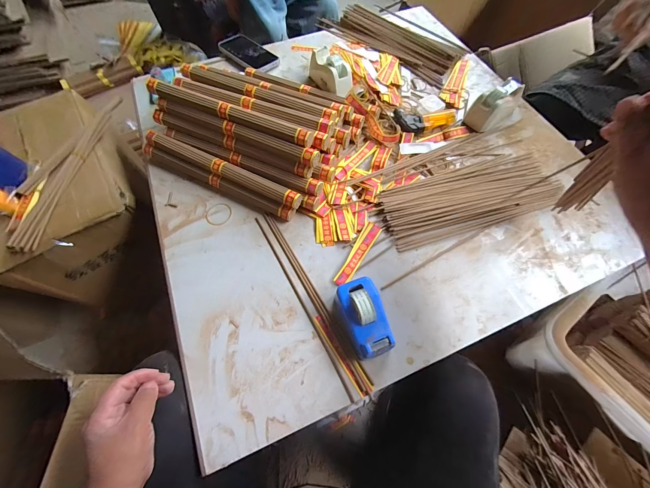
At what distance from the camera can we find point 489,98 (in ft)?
1.711

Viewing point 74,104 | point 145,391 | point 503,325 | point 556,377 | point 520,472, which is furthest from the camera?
point 74,104

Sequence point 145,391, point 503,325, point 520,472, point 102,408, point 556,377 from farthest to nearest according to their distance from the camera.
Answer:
point 556,377, point 520,472, point 503,325, point 145,391, point 102,408

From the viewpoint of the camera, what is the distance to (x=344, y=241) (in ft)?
1.486

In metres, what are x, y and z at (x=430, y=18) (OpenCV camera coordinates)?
(0.282, -0.607, 0.734)

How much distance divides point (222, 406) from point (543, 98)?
850mm

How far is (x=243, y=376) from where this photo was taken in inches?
14.56

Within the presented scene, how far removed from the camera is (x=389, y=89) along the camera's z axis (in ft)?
1.962

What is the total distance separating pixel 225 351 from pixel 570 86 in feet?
2.750

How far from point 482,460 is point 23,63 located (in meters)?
1.971

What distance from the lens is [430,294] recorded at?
0.415 m

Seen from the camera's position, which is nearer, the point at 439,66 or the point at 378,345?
the point at 378,345

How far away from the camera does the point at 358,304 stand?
0.352 m

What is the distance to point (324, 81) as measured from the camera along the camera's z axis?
59.2cm

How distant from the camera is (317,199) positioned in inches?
18.09

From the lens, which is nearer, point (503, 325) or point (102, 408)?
point (102, 408)

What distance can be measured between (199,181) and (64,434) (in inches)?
16.09

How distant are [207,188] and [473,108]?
53.4 centimetres

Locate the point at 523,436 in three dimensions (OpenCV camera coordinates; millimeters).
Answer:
(376, 363, 517)

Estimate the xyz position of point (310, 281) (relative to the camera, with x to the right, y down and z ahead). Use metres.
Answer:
(-0.023, 0.058, 0.427)

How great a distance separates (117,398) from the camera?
28.4cm

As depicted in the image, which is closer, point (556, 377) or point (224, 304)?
point (224, 304)

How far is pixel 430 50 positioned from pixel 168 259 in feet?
2.426
